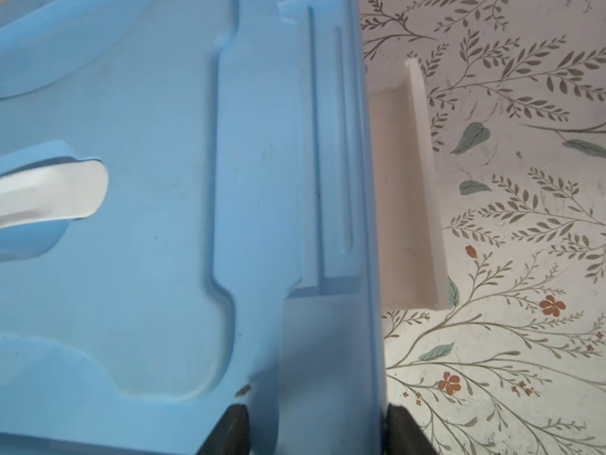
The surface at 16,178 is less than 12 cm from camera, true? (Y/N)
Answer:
N.
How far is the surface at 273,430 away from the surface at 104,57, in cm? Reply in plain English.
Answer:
I'd say 17.4 cm.
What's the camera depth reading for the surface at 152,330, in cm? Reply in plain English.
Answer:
Roughly 11.8 cm from the viewpoint.
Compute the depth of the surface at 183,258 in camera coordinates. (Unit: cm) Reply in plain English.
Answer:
Somewhere near 12.0 cm.
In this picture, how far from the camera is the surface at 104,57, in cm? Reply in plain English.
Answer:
I'd say 16.3 cm.
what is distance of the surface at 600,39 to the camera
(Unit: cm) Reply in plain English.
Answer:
Estimated at 23.8 cm.
